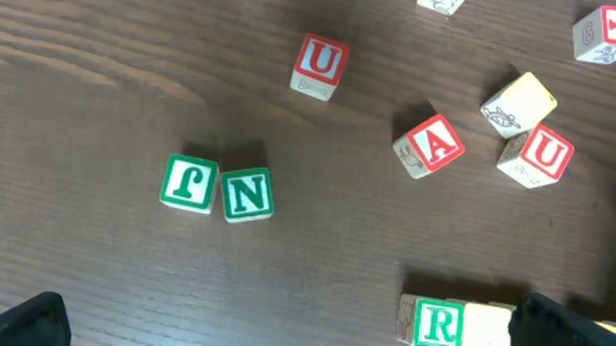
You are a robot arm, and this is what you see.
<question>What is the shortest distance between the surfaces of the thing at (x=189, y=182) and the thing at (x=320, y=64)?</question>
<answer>76 millimetres</answer>
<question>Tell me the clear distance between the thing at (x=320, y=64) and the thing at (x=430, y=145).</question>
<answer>53 millimetres</answer>
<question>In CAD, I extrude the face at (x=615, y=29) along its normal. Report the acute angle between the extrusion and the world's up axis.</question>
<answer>3 degrees</answer>
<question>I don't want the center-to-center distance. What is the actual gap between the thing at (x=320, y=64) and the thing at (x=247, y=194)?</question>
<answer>65 millimetres</answer>
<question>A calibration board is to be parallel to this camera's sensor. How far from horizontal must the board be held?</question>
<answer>13 degrees</answer>
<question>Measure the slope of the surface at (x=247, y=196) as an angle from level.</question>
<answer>1 degree</answer>
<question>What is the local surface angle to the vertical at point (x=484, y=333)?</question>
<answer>90 degrees</answer>
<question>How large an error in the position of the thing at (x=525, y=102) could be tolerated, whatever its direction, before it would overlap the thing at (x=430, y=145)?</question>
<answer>42 millimetres</answer>
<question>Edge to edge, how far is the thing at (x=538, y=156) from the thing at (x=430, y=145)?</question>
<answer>36 millimetres</answer>
